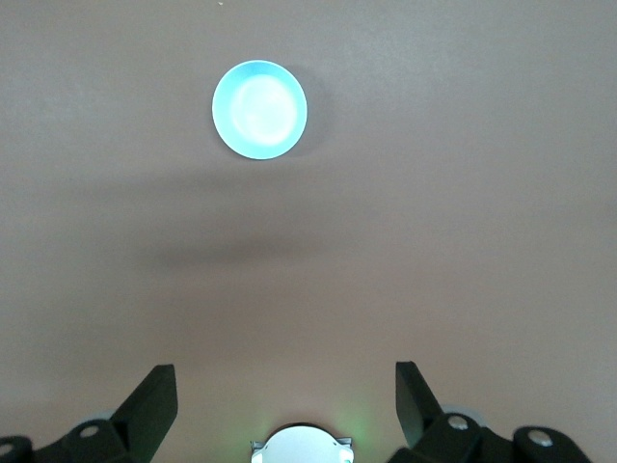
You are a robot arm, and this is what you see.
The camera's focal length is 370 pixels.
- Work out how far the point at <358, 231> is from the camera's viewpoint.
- 556 mm
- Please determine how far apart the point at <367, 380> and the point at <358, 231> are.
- 269 mm
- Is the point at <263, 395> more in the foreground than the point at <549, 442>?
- Nope
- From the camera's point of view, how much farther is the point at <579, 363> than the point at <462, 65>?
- 135 mm
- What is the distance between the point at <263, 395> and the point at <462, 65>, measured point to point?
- 600 mm
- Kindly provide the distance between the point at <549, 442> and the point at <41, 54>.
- 642 mm
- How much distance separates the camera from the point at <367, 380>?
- 637 mm
